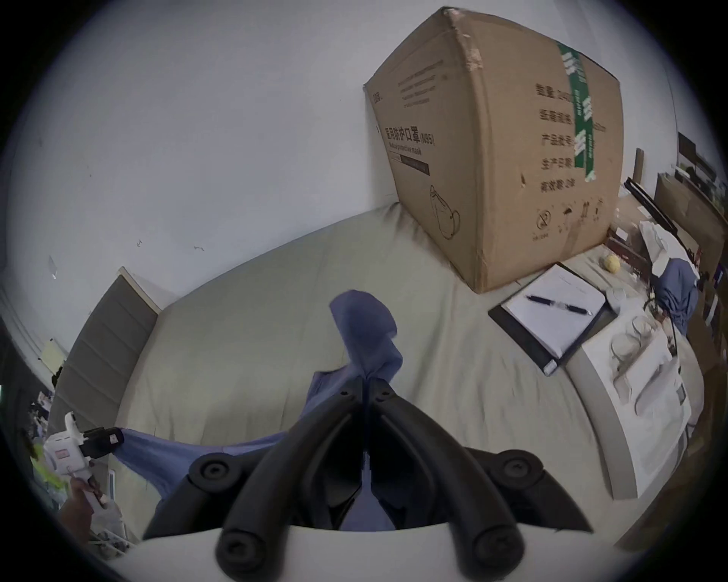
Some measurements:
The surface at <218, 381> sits 42.2 cm from the camera.
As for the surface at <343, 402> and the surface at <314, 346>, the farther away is the surface at <314, 346>.
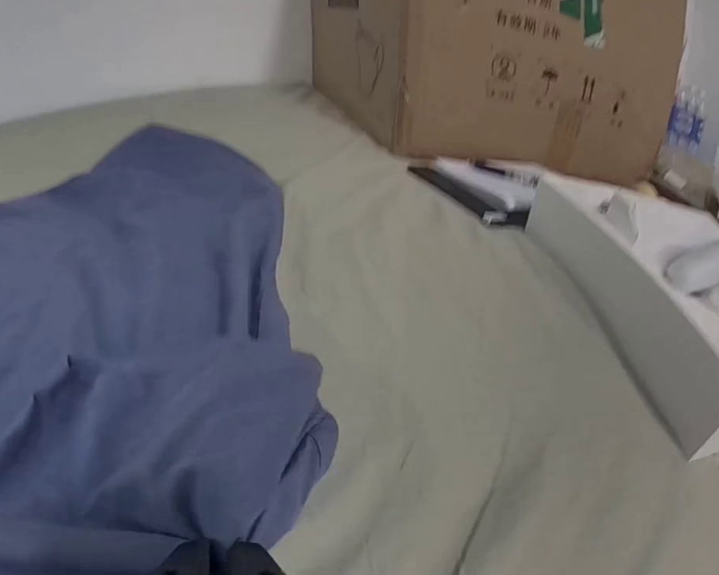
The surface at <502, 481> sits 21.5 cm from the camera.
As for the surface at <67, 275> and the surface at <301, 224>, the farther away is the surface at <301, 224>.
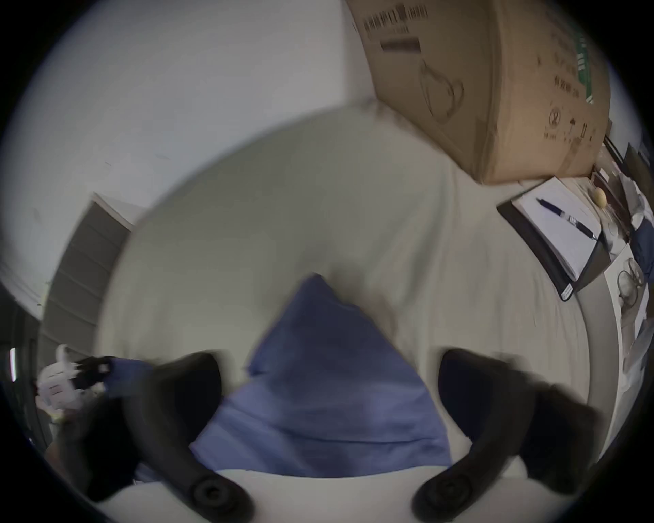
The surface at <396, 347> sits 16.6 cm from the camera.
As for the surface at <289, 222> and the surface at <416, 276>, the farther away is the surface at <289, 222>.
